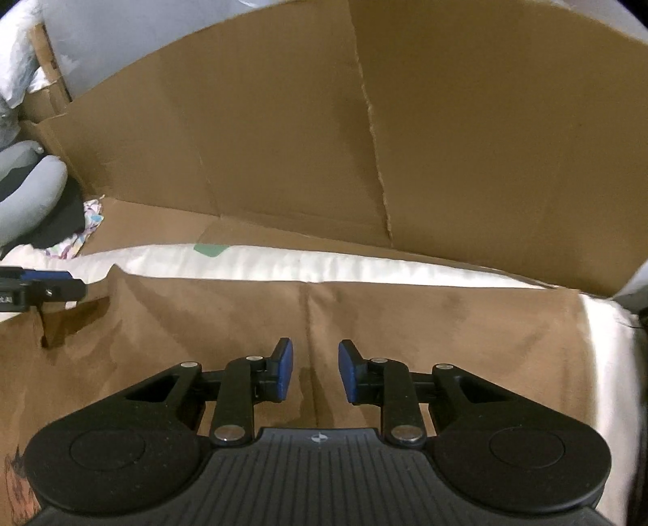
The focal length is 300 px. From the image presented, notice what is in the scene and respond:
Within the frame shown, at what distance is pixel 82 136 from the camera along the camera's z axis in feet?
1.164

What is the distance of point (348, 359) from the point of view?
11.3cm

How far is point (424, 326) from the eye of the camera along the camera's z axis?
18.8 centimetres

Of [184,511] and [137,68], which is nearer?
[184,511]

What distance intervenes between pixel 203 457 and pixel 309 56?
215 millimetres

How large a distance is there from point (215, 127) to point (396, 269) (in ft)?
0.681

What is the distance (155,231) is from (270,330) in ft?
0.877

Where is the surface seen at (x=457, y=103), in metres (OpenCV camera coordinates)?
(0.071, -0.091, 0.129)

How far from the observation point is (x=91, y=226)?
0.411 metres

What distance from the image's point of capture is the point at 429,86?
0.128 m

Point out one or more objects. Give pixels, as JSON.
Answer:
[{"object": "grey cushion", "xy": [28, 194]}]

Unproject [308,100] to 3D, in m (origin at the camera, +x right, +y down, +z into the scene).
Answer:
(-0.010, -0.126, 0.190)

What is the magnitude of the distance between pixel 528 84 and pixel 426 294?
0.492 ft

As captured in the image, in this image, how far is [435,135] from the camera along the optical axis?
0.504 ft

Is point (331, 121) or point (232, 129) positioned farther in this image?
point (232, 129)

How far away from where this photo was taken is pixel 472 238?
0.207 metres

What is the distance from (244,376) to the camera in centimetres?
8.5

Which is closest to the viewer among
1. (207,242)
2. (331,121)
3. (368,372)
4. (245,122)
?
(368,372)
